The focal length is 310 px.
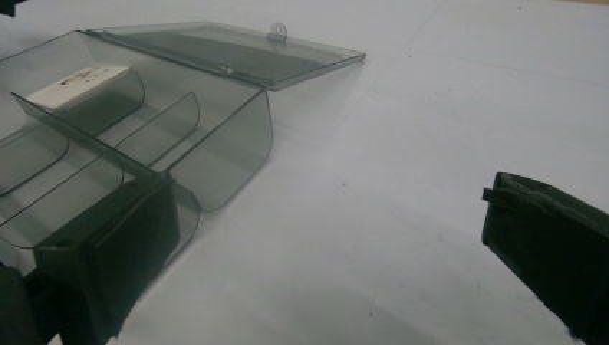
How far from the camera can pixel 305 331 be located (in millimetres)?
119

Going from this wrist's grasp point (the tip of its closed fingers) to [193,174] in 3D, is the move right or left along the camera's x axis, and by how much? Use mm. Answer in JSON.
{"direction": "left", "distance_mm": 57}

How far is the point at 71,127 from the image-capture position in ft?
0.587

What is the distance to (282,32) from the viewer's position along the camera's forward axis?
0.302 m

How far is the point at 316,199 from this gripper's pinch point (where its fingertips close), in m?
0.051

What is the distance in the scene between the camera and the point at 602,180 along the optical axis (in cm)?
16.1

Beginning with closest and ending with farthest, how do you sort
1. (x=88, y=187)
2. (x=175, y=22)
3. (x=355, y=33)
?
(x=88, y=187)
(x=355, y=33)
(x=175, y=22)

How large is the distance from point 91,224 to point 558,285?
0.096 meters

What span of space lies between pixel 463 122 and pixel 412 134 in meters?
0.035

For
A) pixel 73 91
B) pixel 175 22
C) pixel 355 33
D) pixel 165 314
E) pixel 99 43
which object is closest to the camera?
pixel 165 314

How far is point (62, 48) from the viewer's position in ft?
0.741

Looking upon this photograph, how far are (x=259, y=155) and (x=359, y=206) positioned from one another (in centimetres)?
6.2

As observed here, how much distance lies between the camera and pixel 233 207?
0.162m

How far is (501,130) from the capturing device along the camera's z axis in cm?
19.0

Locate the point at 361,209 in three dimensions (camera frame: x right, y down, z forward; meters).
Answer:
(0.029, 0.019, 0.157)

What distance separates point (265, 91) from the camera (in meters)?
0.156

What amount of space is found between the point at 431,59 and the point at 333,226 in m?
0.178

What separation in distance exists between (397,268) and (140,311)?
0.359ft

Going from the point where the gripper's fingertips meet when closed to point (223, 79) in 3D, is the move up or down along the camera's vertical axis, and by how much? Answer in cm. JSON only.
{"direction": "up", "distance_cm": 5.7}

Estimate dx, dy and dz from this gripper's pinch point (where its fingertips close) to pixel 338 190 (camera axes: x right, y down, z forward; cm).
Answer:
(0.9, 0.3, 5.3)

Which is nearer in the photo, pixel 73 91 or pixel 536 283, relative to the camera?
pixel 536 283

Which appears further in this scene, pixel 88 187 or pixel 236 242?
pixel 88 187

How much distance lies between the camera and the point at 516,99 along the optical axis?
8.26 inches

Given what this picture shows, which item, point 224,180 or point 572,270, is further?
point 224,180

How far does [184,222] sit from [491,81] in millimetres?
228

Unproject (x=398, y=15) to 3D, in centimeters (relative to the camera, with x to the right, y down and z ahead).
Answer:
(9.6, -15.9, 31.5)

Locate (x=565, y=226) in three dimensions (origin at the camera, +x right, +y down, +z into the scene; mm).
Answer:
(54, 11, 64)
